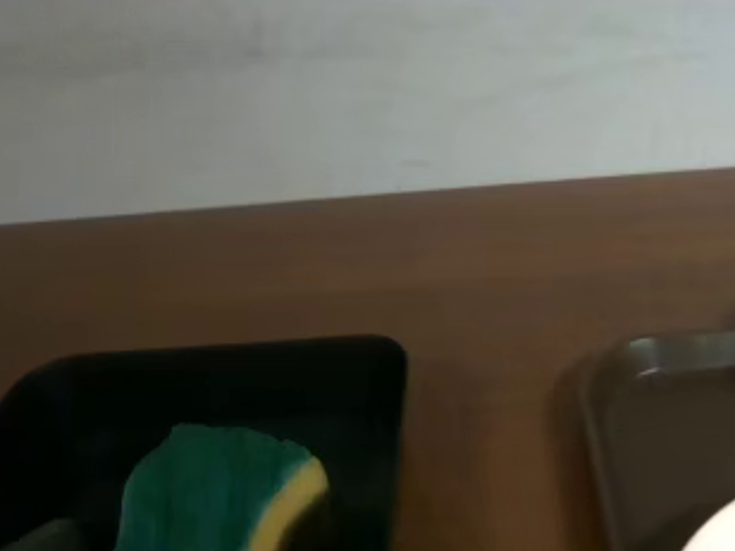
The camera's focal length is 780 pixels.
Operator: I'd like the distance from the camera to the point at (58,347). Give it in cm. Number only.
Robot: 49.9
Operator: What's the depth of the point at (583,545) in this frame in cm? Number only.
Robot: 29.7
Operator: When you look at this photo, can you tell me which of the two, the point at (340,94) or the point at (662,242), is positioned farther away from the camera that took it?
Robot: point at (340,94)
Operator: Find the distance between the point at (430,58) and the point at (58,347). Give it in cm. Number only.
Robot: 32.2
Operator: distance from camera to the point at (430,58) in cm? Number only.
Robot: 58.2
